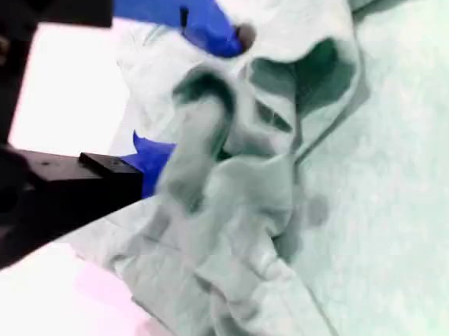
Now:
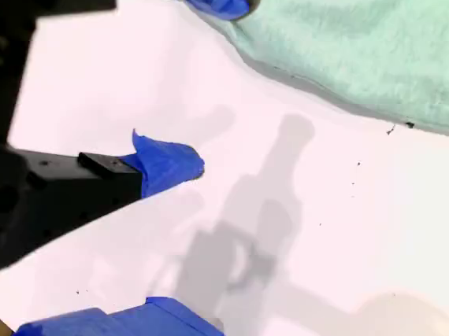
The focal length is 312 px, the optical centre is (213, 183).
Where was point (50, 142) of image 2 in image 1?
out of view
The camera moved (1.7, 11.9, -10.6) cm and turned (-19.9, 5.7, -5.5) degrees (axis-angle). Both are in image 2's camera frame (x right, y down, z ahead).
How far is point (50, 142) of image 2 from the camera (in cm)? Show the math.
Match in image 1: out of view, so can't triangulate
Depth ≈ 28.2 cm
